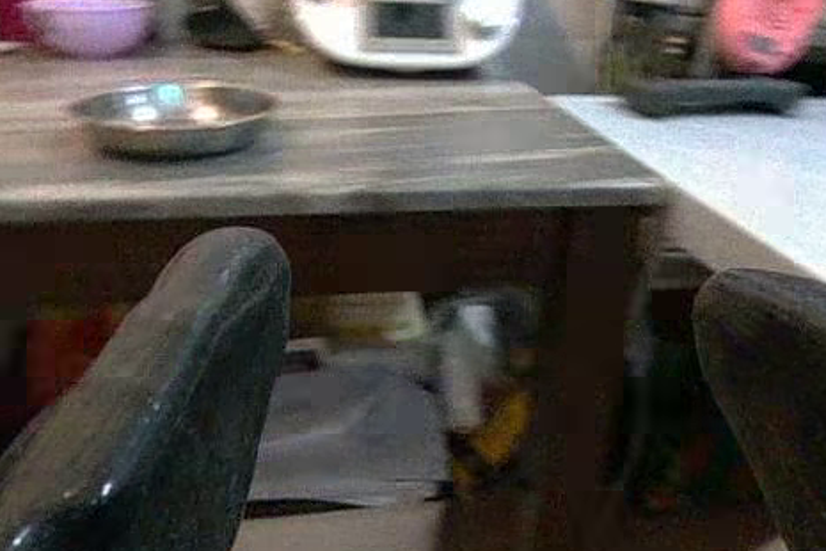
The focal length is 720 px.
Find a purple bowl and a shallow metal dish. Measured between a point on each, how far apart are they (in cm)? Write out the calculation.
Purple bowl: at (91, 29), depth: about 85.4 cm
Shallow metal dish: at (226, 128), depth: about 52.5 cm
Gap across the image: about 31.8 cm
Depth gap = 85.4 - 52.5 = 32.9 cm
Total distance = sqrt(gap across the image^2 + depth gap^2) = sqrt(31.8^2 + 32.9^2) = 45.8 cm
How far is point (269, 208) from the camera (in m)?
0.484
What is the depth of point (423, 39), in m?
0.858
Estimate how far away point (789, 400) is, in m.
0.081
